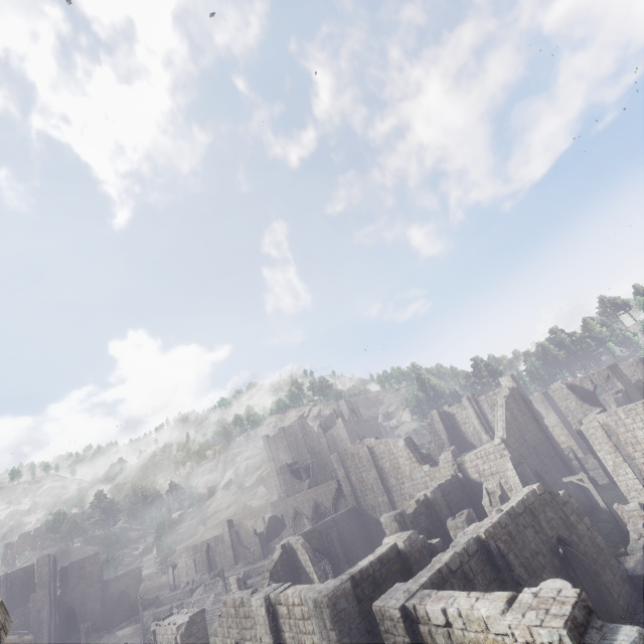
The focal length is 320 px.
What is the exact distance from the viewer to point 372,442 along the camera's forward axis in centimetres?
3581

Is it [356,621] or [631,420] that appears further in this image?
[631,420]

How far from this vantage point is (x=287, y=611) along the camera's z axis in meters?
14.0

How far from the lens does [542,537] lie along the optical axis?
14.0 metres

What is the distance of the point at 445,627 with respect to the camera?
27.2ft

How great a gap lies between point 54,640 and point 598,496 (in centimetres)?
6825

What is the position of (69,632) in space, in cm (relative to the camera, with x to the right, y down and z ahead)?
(-3880, 4778, 4956)

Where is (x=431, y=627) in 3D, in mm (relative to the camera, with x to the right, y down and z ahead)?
(2924, 8180, 8625)

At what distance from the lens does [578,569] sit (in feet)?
44.2

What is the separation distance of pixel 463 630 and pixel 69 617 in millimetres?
75555

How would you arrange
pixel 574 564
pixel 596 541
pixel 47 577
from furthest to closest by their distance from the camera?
pixel 47 577
pixel 596 541
pixel 574 564

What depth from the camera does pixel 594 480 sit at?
35969mm

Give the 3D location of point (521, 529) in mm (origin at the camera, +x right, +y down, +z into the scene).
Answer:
(8476, 8818, 13664)

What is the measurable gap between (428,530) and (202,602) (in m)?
36.5

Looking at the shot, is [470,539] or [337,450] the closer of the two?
[470,539]

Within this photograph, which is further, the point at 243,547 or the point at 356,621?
the point at 243,547

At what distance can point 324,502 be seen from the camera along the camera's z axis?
41.0m

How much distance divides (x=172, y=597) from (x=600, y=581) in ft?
185

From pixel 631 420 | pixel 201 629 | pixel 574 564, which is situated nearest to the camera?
pixel 574 564

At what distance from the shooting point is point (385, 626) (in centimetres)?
962

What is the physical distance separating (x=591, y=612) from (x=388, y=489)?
30.1 metres

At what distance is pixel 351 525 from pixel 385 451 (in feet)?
30.7

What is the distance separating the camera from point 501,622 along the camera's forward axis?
7137 millimetres
